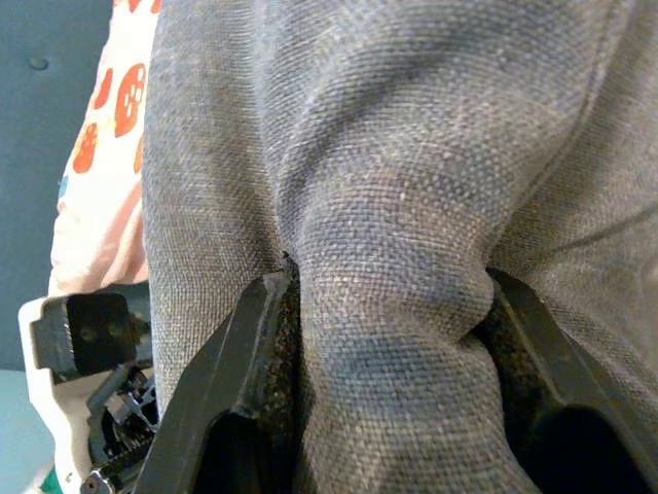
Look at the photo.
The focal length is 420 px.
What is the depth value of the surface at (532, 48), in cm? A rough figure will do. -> It's 6 cm away.
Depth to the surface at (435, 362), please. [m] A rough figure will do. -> About 0.06 m from the camera.
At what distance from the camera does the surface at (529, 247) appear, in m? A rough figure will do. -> Looks like 0.09 m.
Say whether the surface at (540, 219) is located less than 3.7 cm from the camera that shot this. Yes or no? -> no
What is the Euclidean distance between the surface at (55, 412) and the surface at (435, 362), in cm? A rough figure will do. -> It comes to 19 cm.
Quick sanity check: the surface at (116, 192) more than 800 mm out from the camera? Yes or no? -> no
